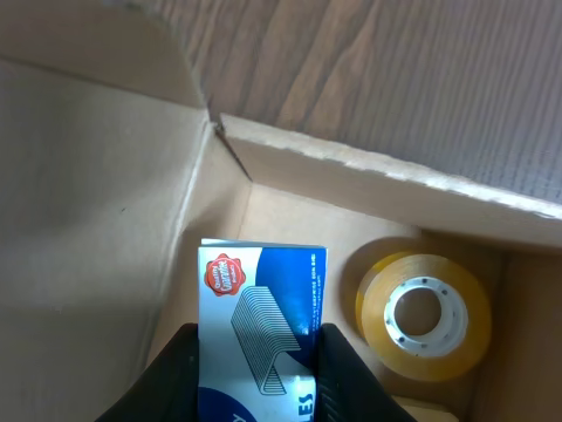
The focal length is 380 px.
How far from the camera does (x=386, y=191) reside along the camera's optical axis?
0.363ft

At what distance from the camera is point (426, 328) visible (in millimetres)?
175

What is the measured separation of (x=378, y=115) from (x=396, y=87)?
17 mm

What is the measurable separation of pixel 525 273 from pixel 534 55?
4.30 inches

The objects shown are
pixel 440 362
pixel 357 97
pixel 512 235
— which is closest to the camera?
pixel 512 235

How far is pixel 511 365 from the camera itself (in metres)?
0.17

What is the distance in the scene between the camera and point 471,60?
19.6cm

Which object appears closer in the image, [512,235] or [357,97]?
[512,235]

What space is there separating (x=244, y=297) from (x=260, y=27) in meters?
0.16

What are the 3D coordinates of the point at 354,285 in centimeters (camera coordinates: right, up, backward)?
(3.5, -3.6, -18.6)

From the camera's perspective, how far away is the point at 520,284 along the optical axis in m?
0.17

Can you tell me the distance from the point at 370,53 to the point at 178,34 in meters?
0.10

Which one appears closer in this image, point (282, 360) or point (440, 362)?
point (282, 360)

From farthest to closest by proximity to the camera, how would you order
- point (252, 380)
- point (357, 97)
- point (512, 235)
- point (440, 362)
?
point (357, 97)
point (440, 362)
point (512, 235)
point (252, 380)

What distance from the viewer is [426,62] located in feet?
0.64

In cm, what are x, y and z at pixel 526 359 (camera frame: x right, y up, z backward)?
(9.8, -5.9, -15.7)

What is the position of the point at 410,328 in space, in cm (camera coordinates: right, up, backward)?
(5.8, -5.3, -17.5)

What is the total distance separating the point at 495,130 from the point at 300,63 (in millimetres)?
103

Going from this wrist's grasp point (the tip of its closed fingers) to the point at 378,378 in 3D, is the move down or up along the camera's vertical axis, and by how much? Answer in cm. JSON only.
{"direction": "down", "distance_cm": 4.5}

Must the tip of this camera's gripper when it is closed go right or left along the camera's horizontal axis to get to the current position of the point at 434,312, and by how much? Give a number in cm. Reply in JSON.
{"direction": "right", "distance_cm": 7.6}

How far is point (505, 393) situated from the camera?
163 mm

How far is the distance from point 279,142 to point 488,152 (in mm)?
142

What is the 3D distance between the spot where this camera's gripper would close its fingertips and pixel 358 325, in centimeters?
9.5

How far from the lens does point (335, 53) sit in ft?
0.65

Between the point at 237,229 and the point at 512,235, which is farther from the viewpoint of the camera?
the point at 237,229

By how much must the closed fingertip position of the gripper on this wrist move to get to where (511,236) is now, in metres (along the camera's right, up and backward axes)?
(0.084, 0.025, -0.037)

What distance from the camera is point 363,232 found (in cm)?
18.7
